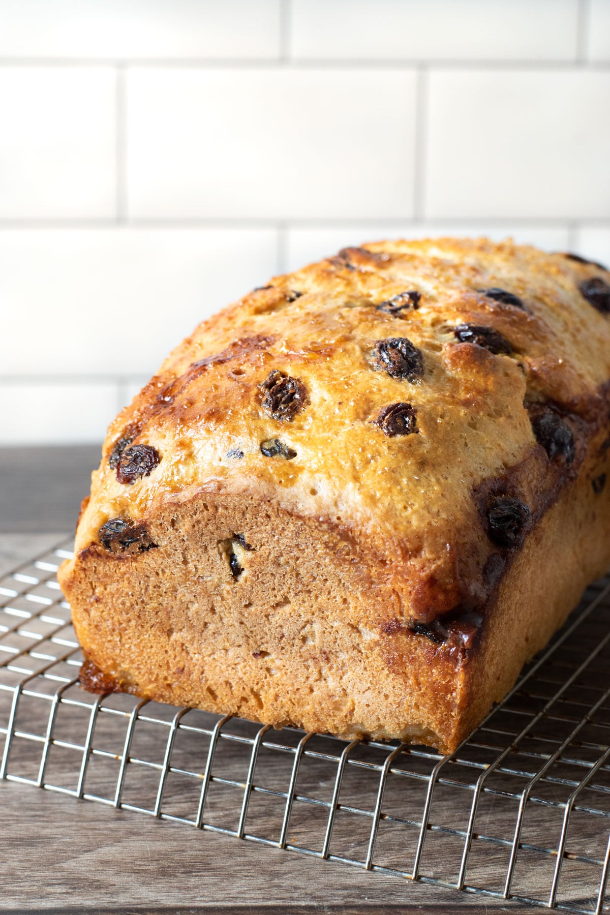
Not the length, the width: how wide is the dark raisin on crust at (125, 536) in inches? 0.3 inches
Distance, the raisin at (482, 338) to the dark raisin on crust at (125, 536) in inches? 3.6 inches
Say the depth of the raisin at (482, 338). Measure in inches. 14.0 inches
